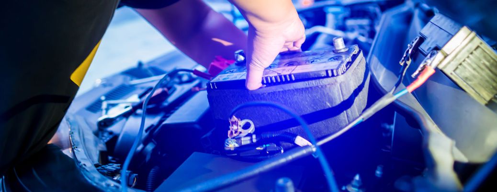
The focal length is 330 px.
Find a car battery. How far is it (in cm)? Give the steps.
Pixel: (297, 91)
Edges: (210, 104), (368, 82)
Size in the image = √((368 − 210)² + (104 − 82)²) = 160 px
Real size ≈ 23.0 cm
Depth = focal length × real size ÷ size in the image = 330 × 23.0 ÷ 160 = 47.4 cm
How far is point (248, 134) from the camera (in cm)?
49.8
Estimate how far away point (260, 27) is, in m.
0.51
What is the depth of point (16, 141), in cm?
50.7
